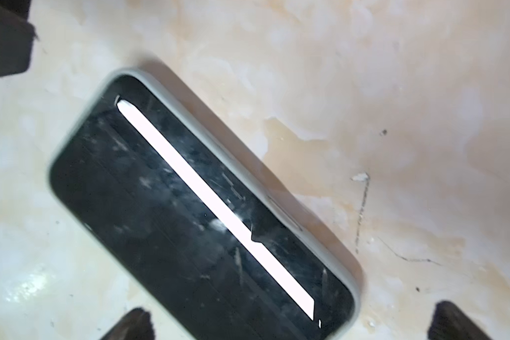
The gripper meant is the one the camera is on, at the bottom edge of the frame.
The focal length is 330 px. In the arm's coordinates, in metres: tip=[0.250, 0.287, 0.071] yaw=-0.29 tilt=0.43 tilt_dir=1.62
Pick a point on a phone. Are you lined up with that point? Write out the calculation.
Phone: pixel (255, 289)
Spot straight below the gripper: (304, 247)
Error right in the image: about -0.022 m
Error up in the image: about -0.020 m
Image right, in the arm's axes = (cos(yaw), sin(yaw)) = (cos(-0.29), sin(-0.29)) = (0.958, -0.286)
Image up, in the arm's axes = (-sin(yaw), cos(yaw)) = (0.286, 0.958)
Move = error right * image right + error up * image up = -0.022 * (0.958, -0.286) + (-0.020) * (0.286, 0.958) = (-0.027, -0.013) m
Goal = tip + move = (0.250, 0.287) + (-0.027, -0.013) = (0.223, 0.274) m
Length of the move = sqrt((-0.027)^2 + (-0.013)^2) = 0.030 m
Lined up (within 0.02 m)? 0.030 >= 0.02, so no
